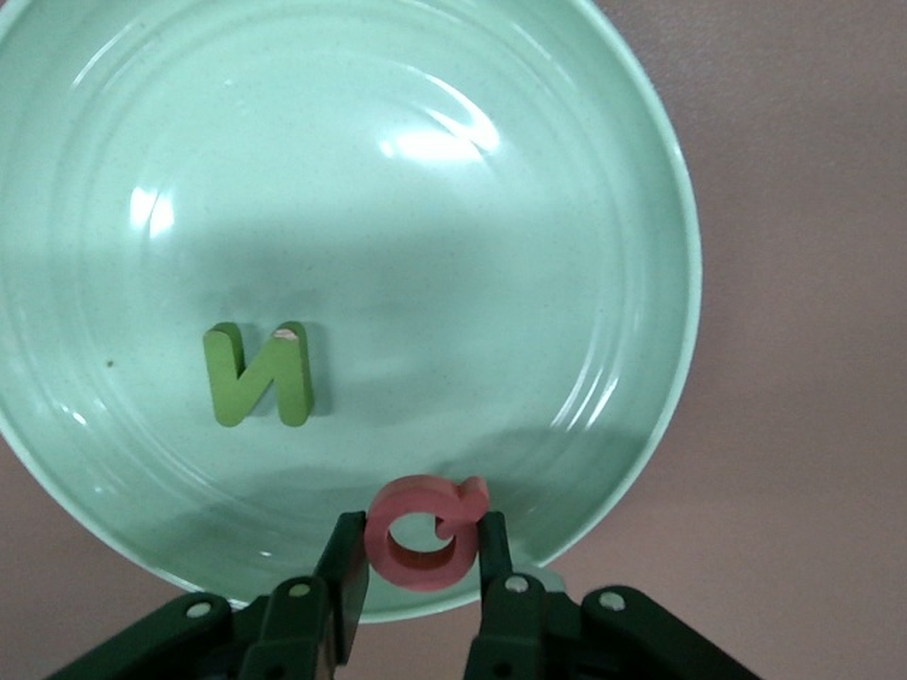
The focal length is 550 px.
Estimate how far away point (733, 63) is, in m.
0.149
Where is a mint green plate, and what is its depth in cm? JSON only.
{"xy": [435, 183], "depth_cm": 15.5}
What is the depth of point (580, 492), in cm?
16.6
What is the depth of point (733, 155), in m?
0.155
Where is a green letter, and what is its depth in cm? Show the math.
Pixel: (281, 361)
Edge pixels: (209, 375), (310, 373)
Size in pixels = √((310 − 209)² + (375 − 373)²) = 101 px
Physical size ≈ 3.0 cm
Depth = focal length × physical size / size in pixels = 550 × 3.0 / 101 = 16.3 cm
